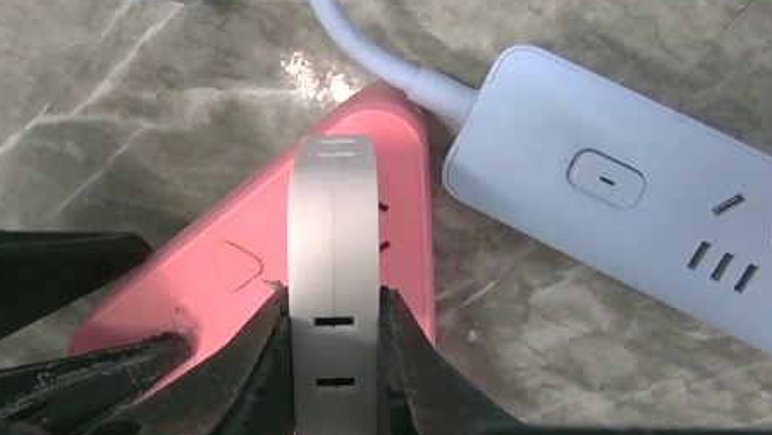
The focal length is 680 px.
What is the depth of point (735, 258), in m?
0.168
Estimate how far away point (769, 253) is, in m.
0.166
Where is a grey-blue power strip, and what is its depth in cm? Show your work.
Pixel: (693, 227)
Opposite edges: (665, 301), (743, 142)
Apparent size = √((743 − 665)² + (301 − 142)²) = 177 px
True size ≈ 4.4 cm
Depth = focal length × true size / apparent size = 680 × 4.4 / 177 = 16.9 cm
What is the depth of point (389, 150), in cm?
18.2
